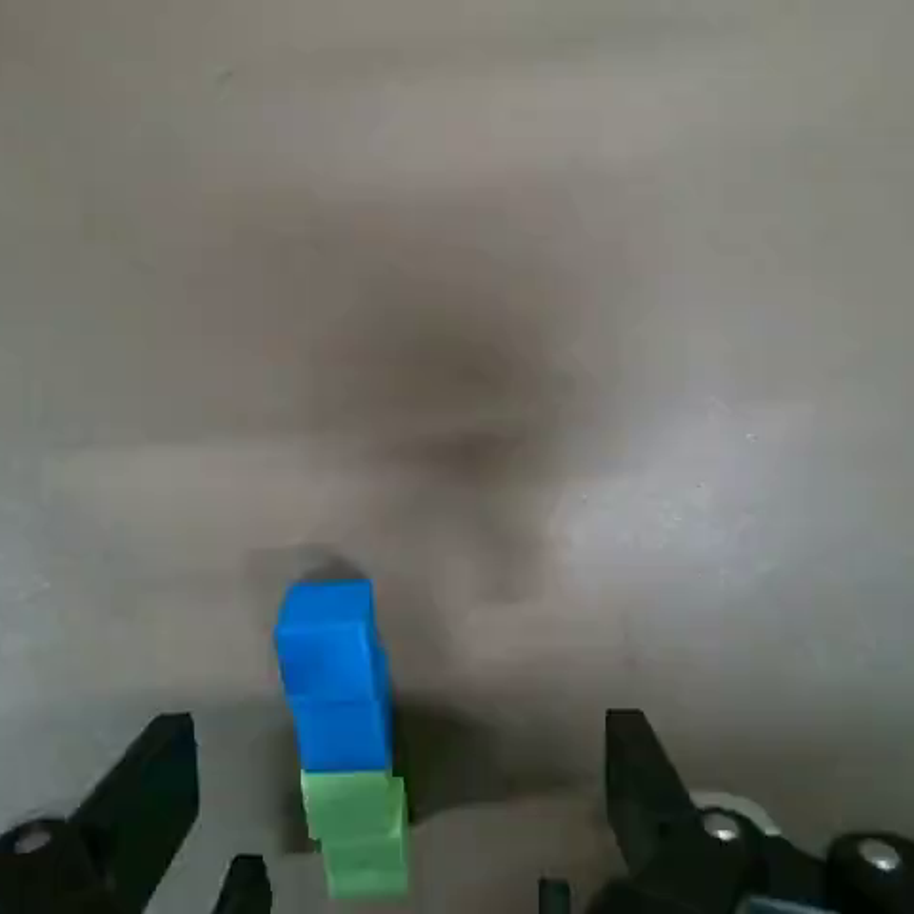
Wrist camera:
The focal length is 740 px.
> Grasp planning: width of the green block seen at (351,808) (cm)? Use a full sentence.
From the image, the width of the green block seen at (351,808) is estimated at 2 centimeters.
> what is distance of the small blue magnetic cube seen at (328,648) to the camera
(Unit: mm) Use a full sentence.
In this image, the depth of the small blue magnetic cube seen at (328,648) is roughly 148 millimeters.
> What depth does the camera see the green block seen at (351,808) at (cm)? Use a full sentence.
The camera sees the green block seen at (351,808) at a depth of 16 centimeters.
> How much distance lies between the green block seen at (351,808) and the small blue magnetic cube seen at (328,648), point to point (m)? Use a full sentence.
As the crow flies, the green block seen at (351,808) to the small blue magnetic cube seen at (328,648) is 0.04 meters.
